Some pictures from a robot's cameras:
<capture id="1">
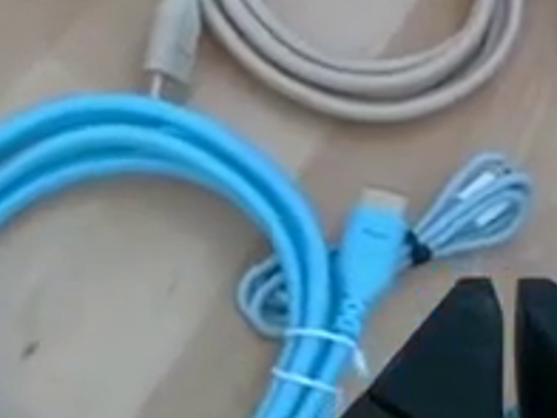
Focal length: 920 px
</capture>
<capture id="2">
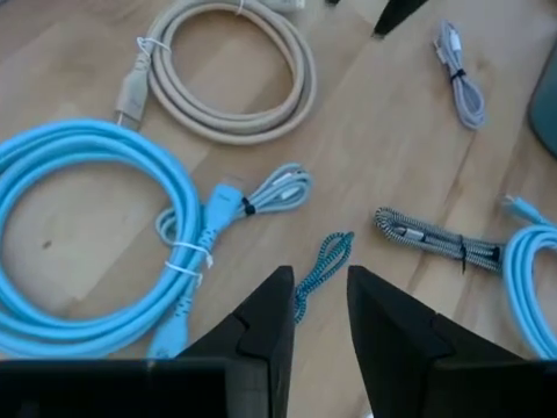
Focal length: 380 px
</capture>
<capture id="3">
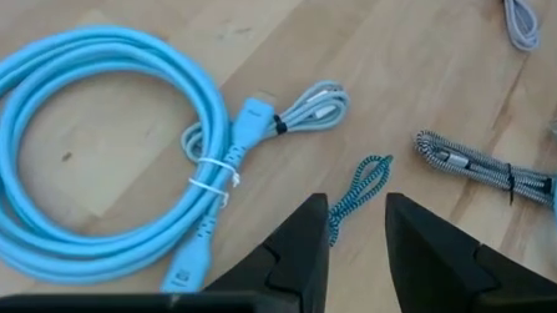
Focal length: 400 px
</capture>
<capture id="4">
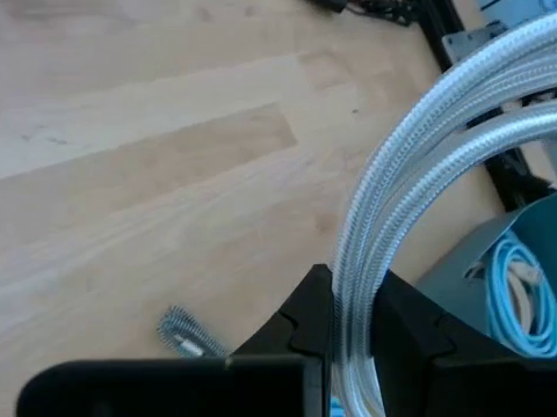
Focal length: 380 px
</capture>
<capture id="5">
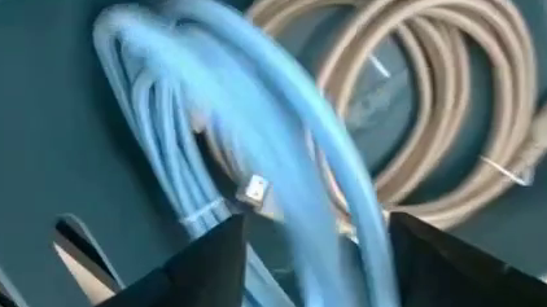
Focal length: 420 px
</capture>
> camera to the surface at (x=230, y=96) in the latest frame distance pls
0.106 meters
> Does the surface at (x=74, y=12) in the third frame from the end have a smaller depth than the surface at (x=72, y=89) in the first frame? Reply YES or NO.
YES
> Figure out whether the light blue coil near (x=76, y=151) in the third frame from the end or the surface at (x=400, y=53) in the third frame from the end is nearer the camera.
the light blue coil near (x=76, y=151) in the third frame from the end
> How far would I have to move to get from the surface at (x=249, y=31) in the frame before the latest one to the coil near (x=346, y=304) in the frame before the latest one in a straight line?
0.367 meters
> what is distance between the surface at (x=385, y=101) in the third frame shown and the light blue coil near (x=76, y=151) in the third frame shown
0.212 meters
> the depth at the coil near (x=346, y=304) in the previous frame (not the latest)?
0.087 meters
